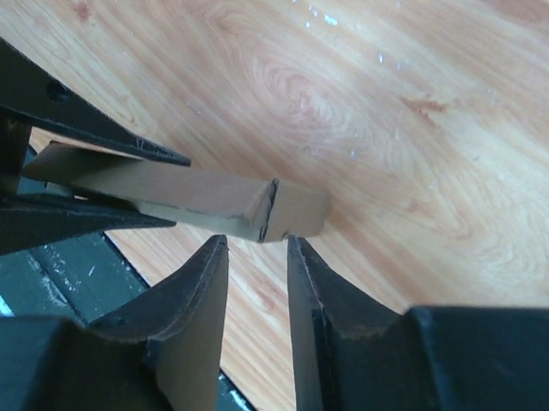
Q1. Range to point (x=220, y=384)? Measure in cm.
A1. 26.9

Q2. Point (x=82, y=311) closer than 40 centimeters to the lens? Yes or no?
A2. yes

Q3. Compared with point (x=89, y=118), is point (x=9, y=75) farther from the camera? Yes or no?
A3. no

